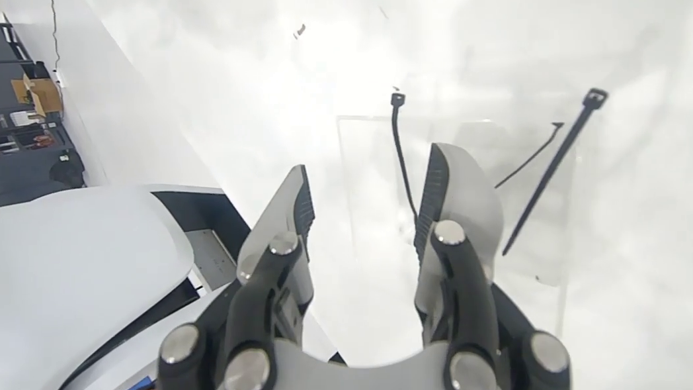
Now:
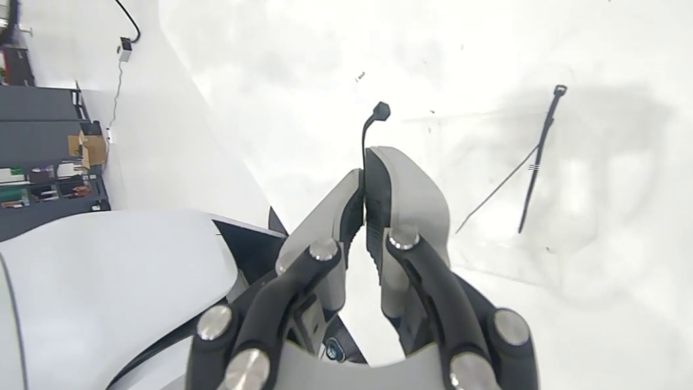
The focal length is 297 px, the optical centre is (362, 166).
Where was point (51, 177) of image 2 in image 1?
[4, 127]
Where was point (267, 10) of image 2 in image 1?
out of view
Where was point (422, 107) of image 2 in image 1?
[383, 82]
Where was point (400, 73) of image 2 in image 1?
[353, 30]
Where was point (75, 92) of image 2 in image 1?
[6, 27]
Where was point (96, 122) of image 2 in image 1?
[40, 63]
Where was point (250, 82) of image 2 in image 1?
[169, 31]
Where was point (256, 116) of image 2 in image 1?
[186, 77]
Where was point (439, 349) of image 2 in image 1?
on the gripper
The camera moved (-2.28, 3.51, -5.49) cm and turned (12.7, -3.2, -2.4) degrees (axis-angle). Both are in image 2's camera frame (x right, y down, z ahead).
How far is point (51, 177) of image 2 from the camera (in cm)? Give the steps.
Match in image 1: (4, 127)
Lens distortion: small
Without the rotation = (4, 127) rotated by (-12.7, 3.2, 2.4) degrees = (46, 180)
Disparity in x = 46 - 51 = -5 px, too small to triangulate
Estimated depth ≈ 380.8 cm
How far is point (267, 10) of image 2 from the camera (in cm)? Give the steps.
Match in image 1: out of view, so can't triangulate
Estimated depth ≈ 32.9 cm
